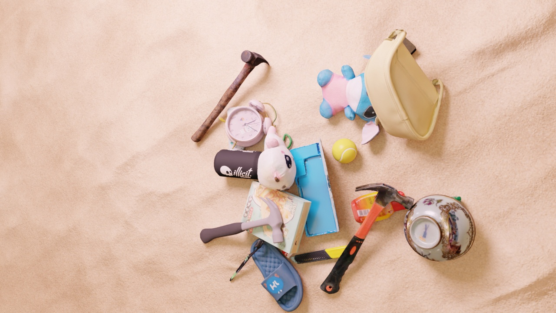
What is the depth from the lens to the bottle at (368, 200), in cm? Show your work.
Edge pixels: (352, 213), (404, 208)
Actual span across the view ~ 13.3 cm
Apparent span = sqrt((404 - 352)**2 + (213 - 208)**2) = 52 px
Focal length ~ 400 px
Depth = focal length * actual span / apparent span = 400 * 13.3 / 52 = 102.3 cm
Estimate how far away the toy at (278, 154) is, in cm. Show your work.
Edge pixels: (274, 126), (274, 189)
Actual span across the view ~ 16.9 cm
Apparent span = 189 - 126 = 63 px
Depth = focal length * actual span / apparent span = 400 * 16.9 / 63 = 107.3 cm
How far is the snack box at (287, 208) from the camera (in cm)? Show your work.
Edge pixels: (244, 209), (304, 230)
Actual span across the view ~ 17.3 cm
Apparent span = sqrt((304 - 244)**2 + (230 - 209)**2) = 64 px
Depth = focal length * actual span / apparent span = 400 * 17.3 / 64 = 108.1 cm
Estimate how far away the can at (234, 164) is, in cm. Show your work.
Edge pixels: (213, 161), (257, 166)
Actual span across the view ~ 12.6 cm
Apparent span = sqrt((257 - 213)**2 + (166 - 161)**2) = 44 px
Depth = focal length * actual span / apparent span = 400 * 12.6 / 44 = 114.5 cm
